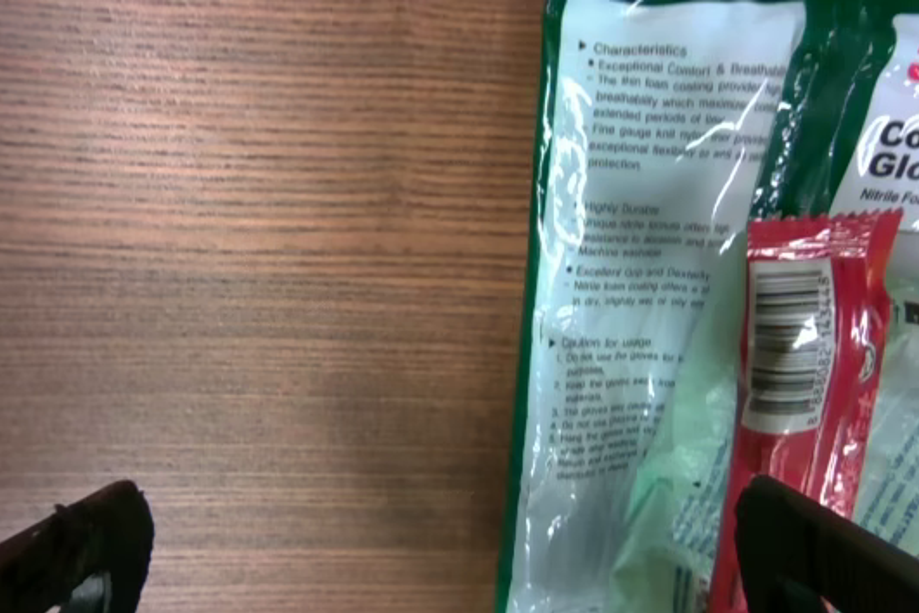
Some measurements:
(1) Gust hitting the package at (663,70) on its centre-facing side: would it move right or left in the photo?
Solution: right
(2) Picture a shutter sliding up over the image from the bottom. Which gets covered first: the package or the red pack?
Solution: the red pack
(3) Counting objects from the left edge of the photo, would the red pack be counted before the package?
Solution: no
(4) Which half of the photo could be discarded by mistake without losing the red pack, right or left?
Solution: left
